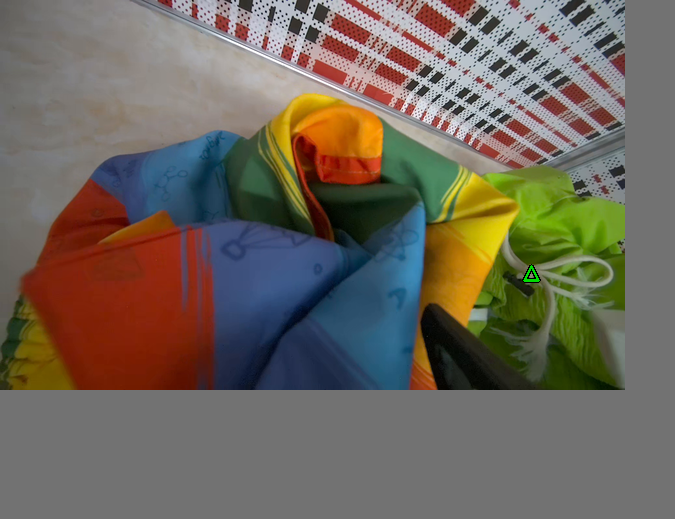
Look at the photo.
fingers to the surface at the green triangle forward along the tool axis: 3.4 in
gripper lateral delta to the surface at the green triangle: 7.9 in to the right
